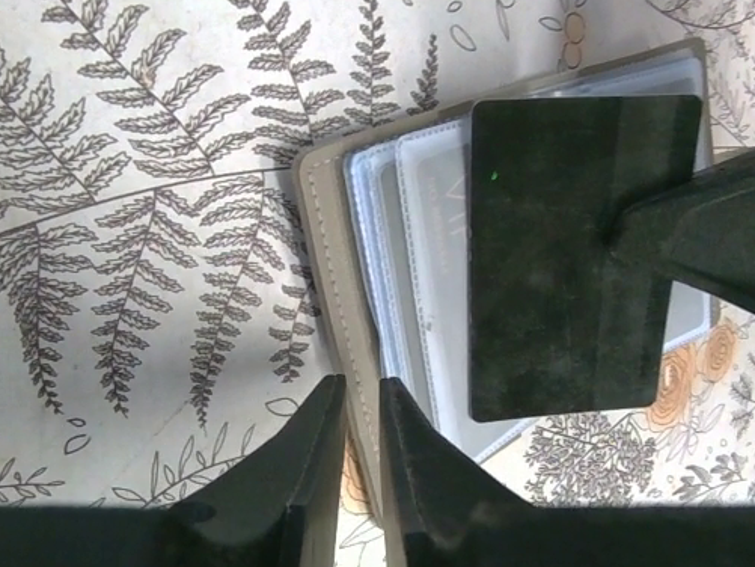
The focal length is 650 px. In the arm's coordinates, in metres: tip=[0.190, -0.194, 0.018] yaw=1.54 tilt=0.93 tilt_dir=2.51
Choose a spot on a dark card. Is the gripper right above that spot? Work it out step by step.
Dark card: at (570, 156)
Spot straight below the gripper: (329, 375)
Gap right in the image ≈ 0.049 m
Gap up in the image ≈ 0.054 m
Image right, in the arm's axes = (cos(yaw), sin(yaw)) = (cos(1.54), sin(1.54)) = (0.031, 1.000)
Image up, in the arm's axes = (-sin(yaw), cos(yaw)) = (-1.000, 0.031)
Move = gap right × image right + gap up × image up = 0.049 × (0.031, 1.000) + 0.054 × (-1.000, 0.031) = (-0.052, 0.051) m
New position = tip + move = (0.190, -0.194) + (-0.052, 0.051) = (0.138, -0.143) m
Length of the move = √((-0.052)² + 0.051²) = 0.073 m
Lined up (within 0.02 m)? 0.073 ≥ 0.02, so no
